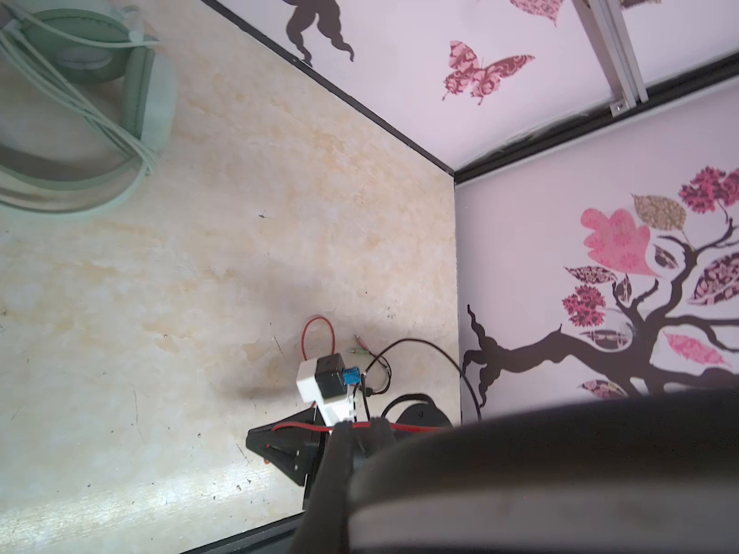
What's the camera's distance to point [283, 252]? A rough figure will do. Approximately 0.50 metres.
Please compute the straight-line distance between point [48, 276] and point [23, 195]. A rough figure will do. The distance is about 0.08 metres.
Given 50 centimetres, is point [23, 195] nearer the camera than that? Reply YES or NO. YES
